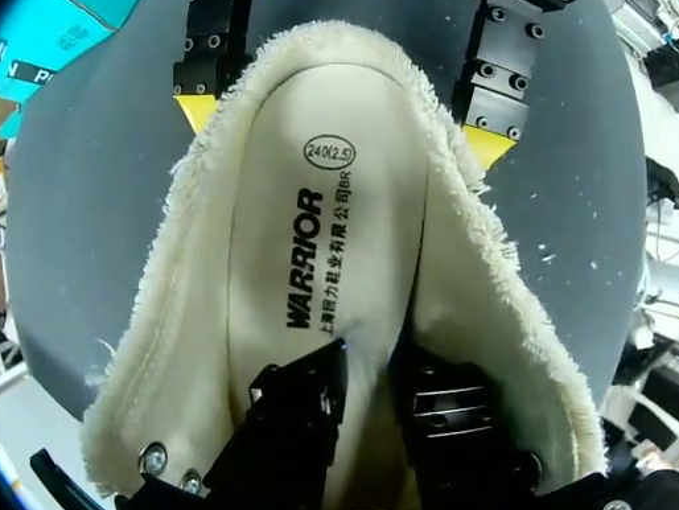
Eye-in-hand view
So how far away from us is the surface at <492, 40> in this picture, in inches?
2.1 in.
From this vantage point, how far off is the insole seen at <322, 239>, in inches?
3.8 in.
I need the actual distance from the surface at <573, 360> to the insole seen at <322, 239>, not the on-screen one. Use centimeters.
16.3 cm.
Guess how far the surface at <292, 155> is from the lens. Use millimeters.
94 mm.
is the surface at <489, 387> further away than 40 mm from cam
Yes.
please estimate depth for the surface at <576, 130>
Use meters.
0.099 m.
